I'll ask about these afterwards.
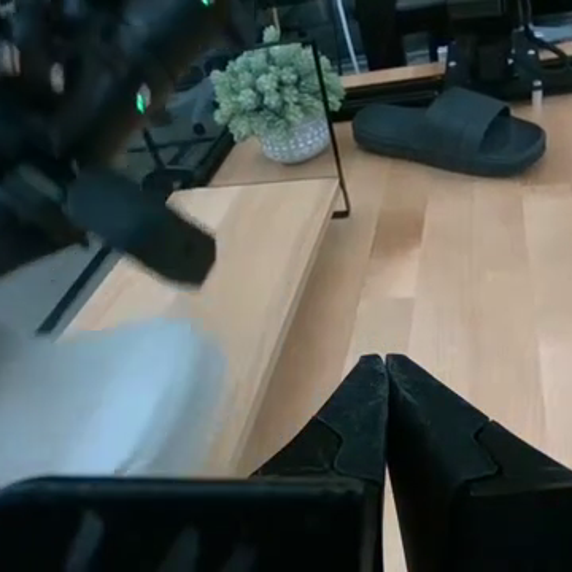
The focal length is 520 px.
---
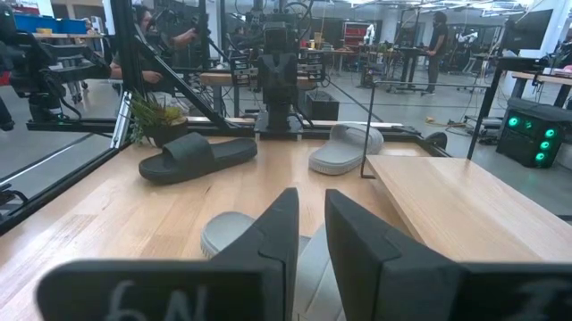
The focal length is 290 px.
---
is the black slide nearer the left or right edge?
left
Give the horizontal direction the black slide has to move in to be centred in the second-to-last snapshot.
left
